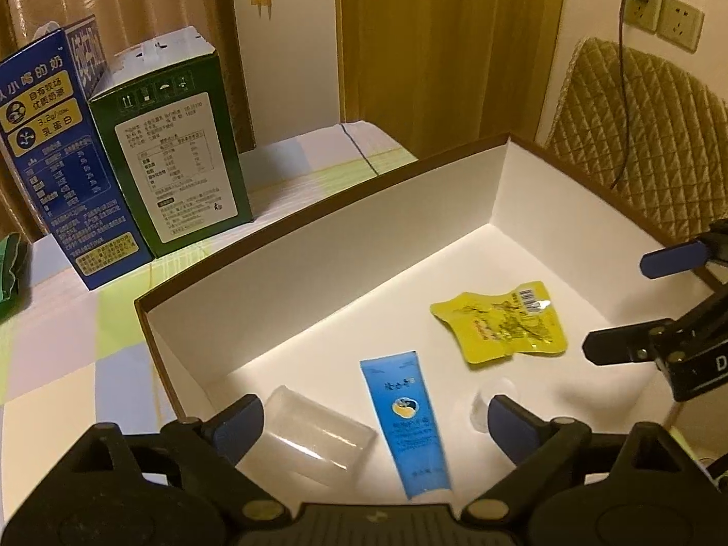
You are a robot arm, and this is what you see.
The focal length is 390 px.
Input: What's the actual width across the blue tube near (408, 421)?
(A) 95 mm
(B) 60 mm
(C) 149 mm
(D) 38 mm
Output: (D) 38 mm
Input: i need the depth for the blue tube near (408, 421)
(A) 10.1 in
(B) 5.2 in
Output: (A) 10.1 in
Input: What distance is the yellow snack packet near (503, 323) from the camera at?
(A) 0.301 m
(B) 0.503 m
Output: (A) 0.301 m
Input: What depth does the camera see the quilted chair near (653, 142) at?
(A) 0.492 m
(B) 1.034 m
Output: (A) 0.492 m
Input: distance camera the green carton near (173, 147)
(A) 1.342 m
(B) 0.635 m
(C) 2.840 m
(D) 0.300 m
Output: (D) 0.300 m
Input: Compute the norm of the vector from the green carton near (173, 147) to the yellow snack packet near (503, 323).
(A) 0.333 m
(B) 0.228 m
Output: (A) 0.333 m
